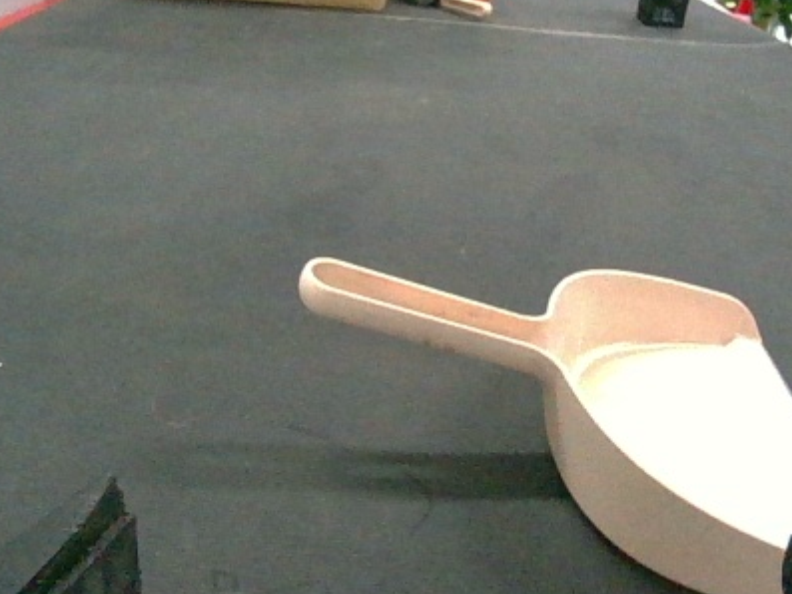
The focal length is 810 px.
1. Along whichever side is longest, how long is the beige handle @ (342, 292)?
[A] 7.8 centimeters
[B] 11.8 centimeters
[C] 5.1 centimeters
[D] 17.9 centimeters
B
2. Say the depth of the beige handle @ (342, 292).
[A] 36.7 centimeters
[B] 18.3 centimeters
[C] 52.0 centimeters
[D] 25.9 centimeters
A
